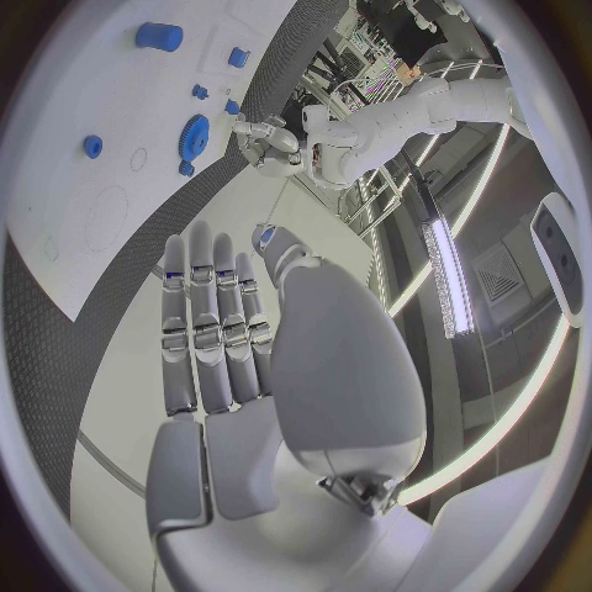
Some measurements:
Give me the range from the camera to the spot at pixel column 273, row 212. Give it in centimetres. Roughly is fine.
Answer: Approx. 135 cm.
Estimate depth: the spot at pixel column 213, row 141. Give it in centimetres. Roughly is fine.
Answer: Approx. 26 cm.
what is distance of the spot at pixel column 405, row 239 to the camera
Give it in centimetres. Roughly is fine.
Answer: Approx. 237 cm.
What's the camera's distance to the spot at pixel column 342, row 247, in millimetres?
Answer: Approx. 1294 mm.
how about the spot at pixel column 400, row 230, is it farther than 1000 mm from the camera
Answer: Yes.
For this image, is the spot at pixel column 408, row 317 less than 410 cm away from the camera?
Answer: Yes.
